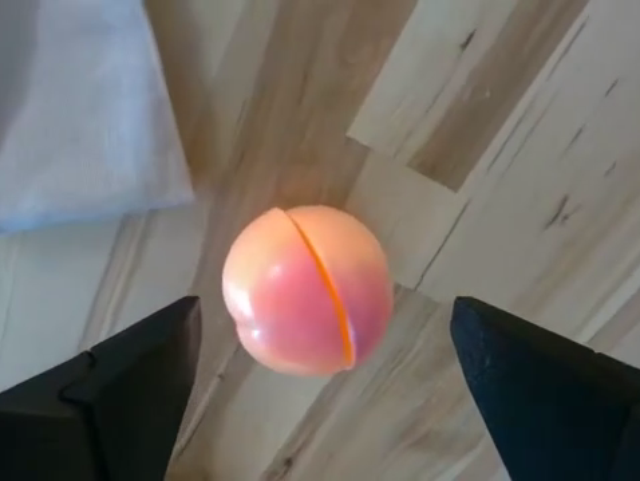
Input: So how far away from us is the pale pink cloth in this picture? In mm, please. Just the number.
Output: 132
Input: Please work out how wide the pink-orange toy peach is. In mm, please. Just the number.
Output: 51
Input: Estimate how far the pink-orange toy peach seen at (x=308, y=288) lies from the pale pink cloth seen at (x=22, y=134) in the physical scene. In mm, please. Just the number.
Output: 100
